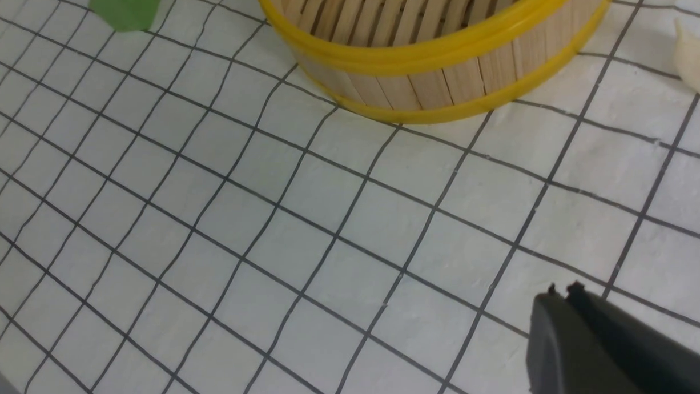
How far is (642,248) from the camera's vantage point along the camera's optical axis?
0.817 ft

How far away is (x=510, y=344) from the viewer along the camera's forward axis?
0.25m

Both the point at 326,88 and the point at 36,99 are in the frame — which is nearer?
the point at 326,88

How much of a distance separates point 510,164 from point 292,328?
15.4 centimetres

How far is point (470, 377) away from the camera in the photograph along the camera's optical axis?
25.6 centimetres

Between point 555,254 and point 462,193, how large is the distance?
5.8 centimetres

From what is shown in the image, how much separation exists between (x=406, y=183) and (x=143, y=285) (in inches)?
7.41

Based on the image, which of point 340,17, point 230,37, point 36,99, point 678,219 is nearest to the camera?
point 678,219

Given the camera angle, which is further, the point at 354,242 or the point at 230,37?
the point at 230,37

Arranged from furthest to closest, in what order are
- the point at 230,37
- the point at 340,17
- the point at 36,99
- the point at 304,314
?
the point at 36,99, the point at 230,37, the point at 340,17, the point at 304,314

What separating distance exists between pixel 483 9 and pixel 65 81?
358mm

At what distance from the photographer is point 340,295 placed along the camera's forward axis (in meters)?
0.29

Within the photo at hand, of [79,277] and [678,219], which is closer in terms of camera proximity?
[678,219]

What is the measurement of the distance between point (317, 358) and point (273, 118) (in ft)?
0.54

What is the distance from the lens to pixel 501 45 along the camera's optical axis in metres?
0.26

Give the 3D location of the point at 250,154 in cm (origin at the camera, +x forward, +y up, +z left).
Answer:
(35.3, 2.9, 6.8)

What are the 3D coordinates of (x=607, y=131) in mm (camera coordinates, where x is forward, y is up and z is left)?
(274, 34, -136)

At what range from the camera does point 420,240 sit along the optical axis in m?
0.29

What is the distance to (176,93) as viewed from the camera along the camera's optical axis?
40.0 centimetres

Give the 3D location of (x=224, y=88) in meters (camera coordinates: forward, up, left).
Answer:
(0.383, 0.079, 0.092)

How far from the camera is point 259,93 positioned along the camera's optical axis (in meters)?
0.37

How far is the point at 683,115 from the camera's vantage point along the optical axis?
264mm

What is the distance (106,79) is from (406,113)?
27.3 cm
